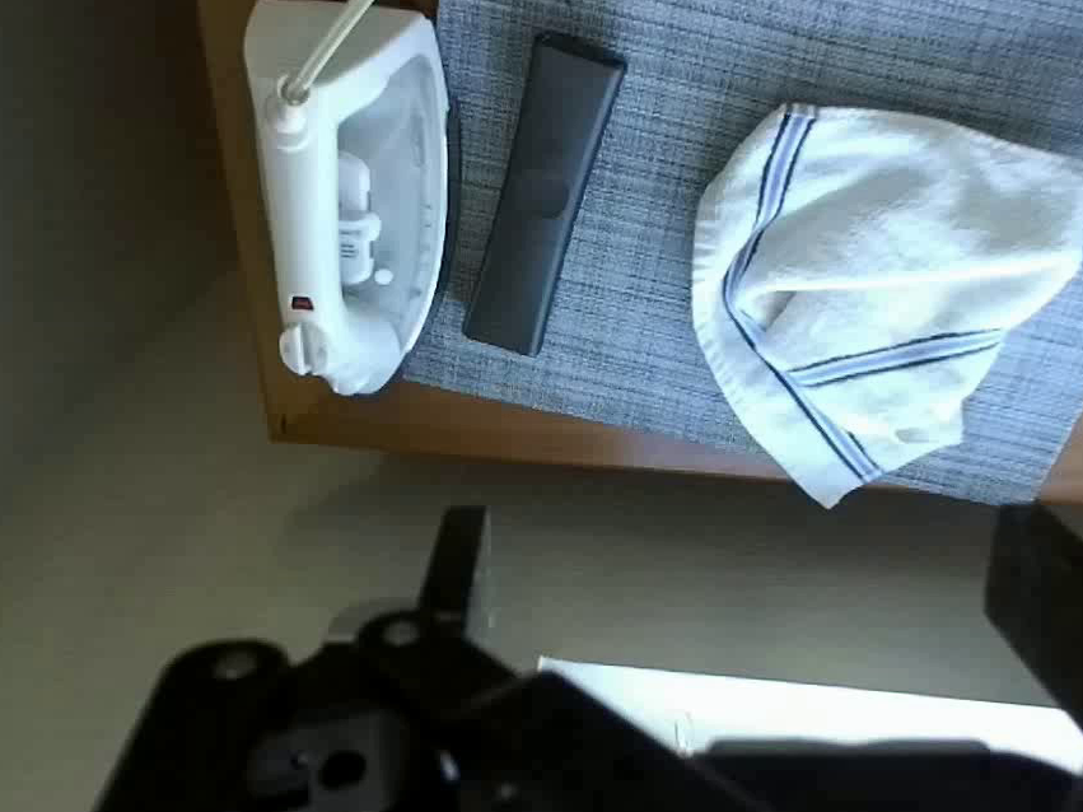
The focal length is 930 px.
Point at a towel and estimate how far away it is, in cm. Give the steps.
Position in the image: (887, 233)
Opposite edges: (751, 433), (962, 127)
Size in pixels = √((962 − 751)² + (433 − 127)²) = 372 px
Real size ≈ 22.5 cm
Depth = focal length × real size / size in pixels = 930 × 22.5 / 372 = 56.2 cm
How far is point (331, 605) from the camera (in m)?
0.657
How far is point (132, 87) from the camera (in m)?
0.839
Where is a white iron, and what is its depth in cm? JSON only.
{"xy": [378, 131], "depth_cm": 51.0}
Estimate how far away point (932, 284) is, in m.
0.553
